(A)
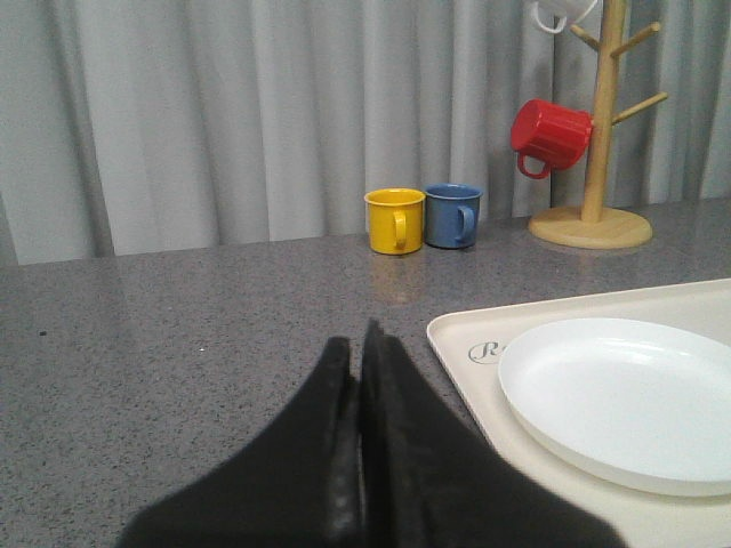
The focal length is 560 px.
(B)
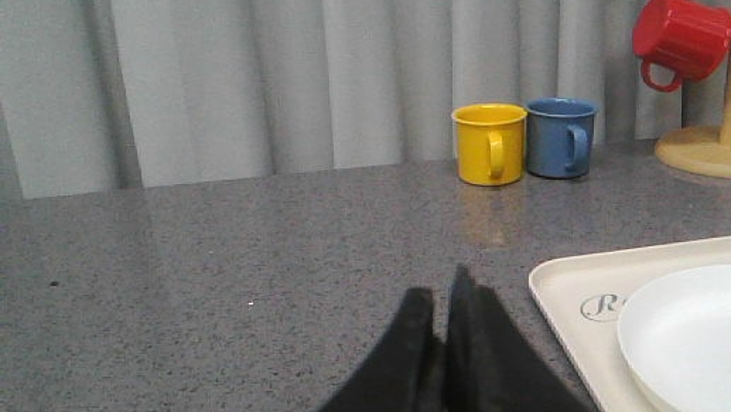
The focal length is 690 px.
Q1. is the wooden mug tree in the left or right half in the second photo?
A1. right

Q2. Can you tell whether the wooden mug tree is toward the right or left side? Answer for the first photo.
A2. right

